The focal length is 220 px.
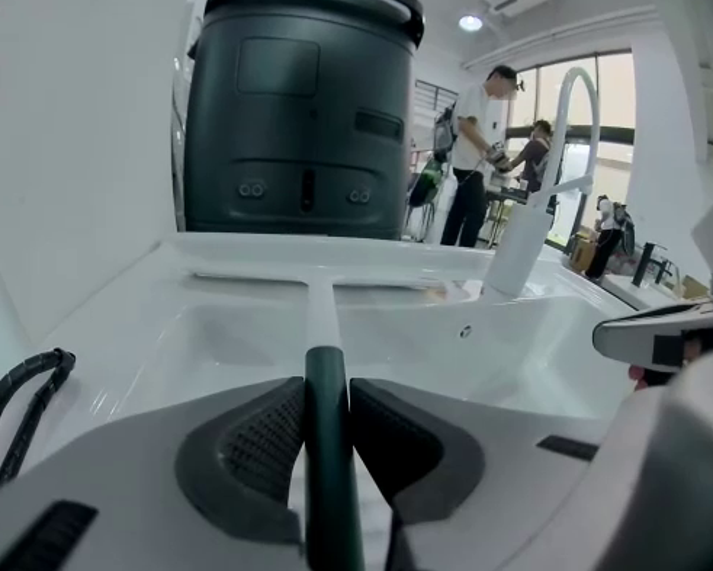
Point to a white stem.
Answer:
(320, 317)

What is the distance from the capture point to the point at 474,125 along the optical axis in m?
1.186

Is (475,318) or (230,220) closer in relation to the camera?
(475,318)

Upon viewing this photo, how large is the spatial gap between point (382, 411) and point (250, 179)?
0.445 m

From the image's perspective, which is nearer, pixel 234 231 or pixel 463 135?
pixel 234 231

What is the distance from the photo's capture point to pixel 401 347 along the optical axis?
0.228 meters

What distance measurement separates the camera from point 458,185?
57.54 inches

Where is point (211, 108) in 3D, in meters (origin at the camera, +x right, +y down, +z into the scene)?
(-0.269, -0.343, 0.288)

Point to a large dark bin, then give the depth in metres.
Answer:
[301, 108], 0.334 metres

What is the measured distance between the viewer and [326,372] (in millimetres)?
112

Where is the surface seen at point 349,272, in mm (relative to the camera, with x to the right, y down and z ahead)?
(-8, -14, 240)

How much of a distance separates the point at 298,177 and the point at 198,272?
303 millimetres

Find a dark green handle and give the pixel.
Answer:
[333,486]

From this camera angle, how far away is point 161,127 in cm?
16.1

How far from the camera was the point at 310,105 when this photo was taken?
0.337 meters

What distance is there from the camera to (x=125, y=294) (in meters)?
0.124

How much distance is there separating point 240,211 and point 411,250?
0.344 m

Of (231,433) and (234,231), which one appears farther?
(234,231)

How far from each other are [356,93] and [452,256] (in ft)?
1.218

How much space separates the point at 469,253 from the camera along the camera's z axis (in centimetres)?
32.0
